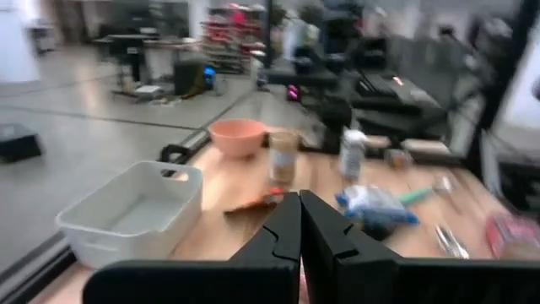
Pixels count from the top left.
[INFO] longest side of the small jar near (283, 139): 11.0 cm.
[INFO] object width the small jar near (283, 139): 5.4 cm.
